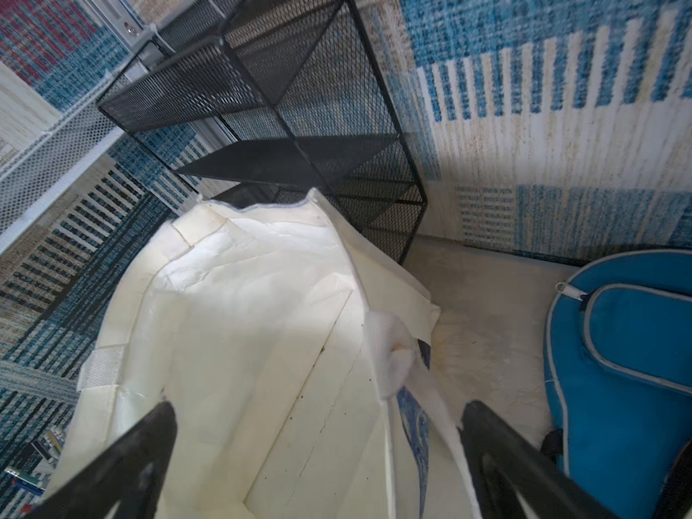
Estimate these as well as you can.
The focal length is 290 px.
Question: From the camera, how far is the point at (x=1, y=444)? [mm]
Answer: 410 mm.

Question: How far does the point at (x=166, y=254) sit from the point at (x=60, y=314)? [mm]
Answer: 306 mm.

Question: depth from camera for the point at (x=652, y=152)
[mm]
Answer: 266 mm.

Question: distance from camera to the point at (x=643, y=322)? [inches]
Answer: 11.2 in.

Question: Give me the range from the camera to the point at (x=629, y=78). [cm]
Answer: 23.5 cm.

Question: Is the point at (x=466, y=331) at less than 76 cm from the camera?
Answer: Yes.

